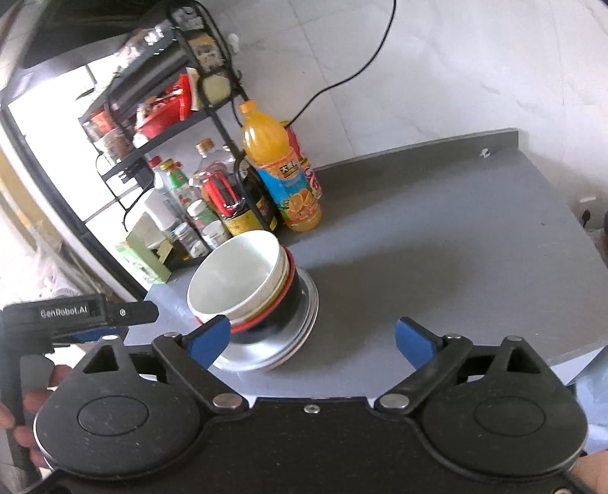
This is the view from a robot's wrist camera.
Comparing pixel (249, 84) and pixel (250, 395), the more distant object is pixel (249, 84).
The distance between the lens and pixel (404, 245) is 45 cm.
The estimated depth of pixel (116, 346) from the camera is 7 cm.
